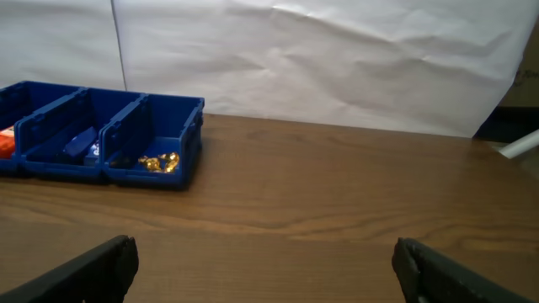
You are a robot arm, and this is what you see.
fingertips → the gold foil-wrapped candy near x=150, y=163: 34.5 centimeters
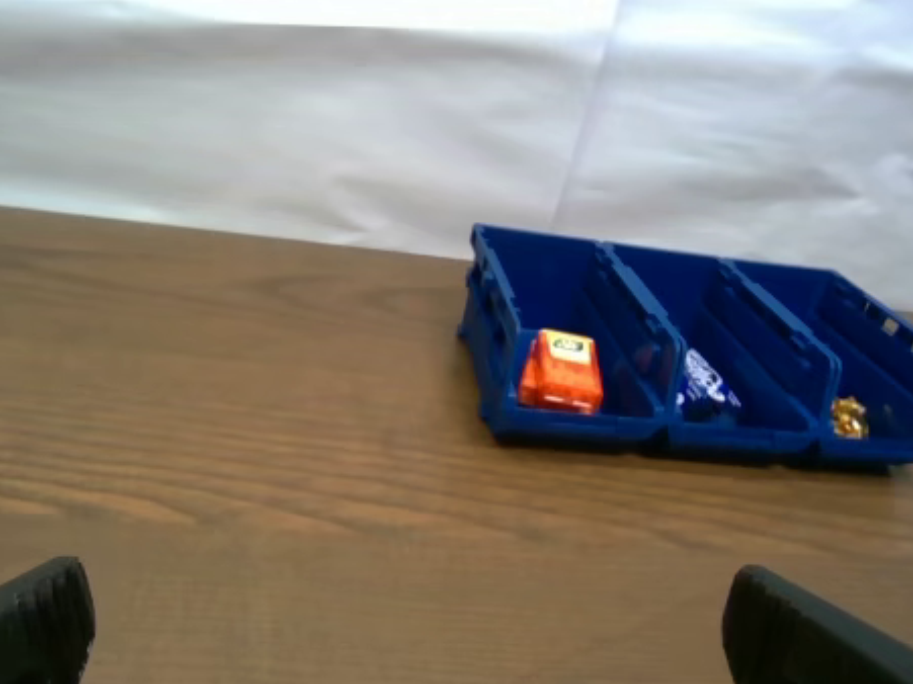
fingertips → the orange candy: 30.8 centimeters
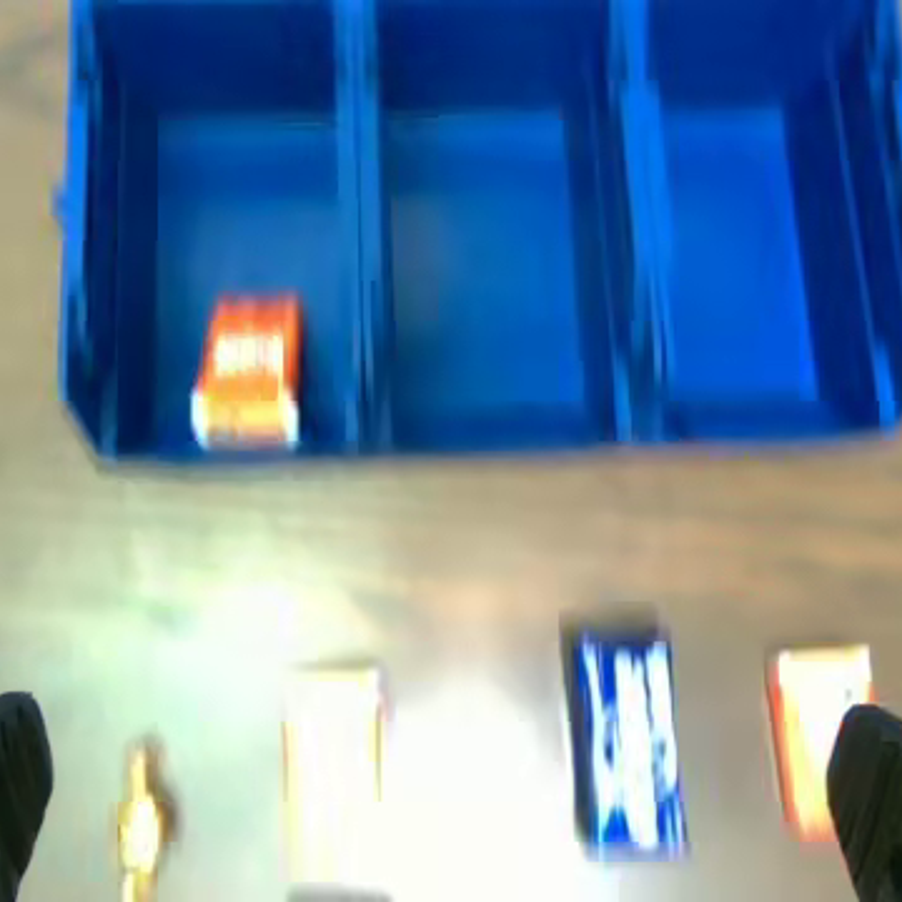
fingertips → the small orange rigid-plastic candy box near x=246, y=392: 20.2 centimeters
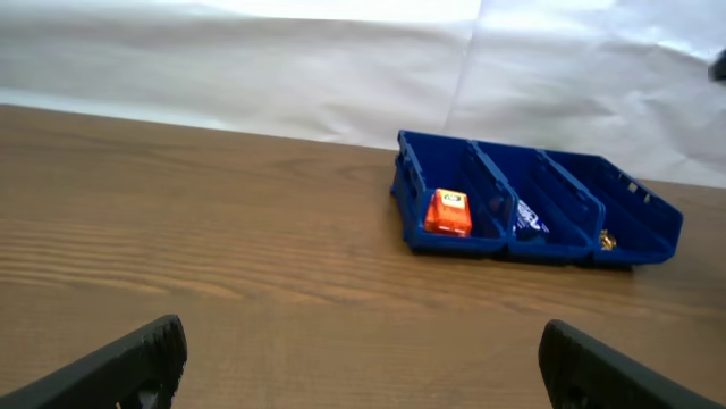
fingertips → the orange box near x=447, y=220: 30.6 centimeters
